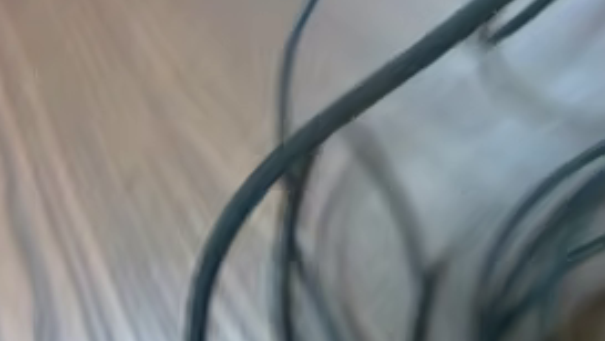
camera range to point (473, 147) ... 8.5 inches.
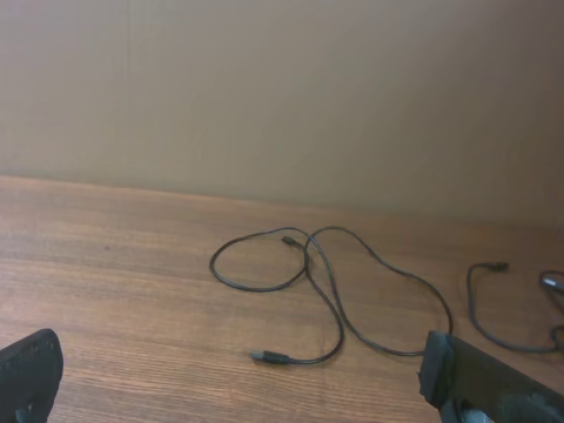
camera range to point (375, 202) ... 25.7 inches.
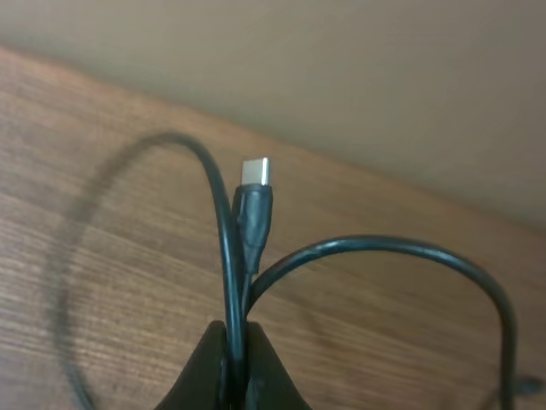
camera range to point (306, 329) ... 8.1 inches.
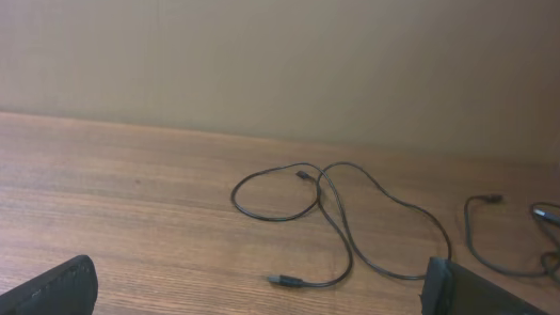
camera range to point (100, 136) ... 22.7 inches.
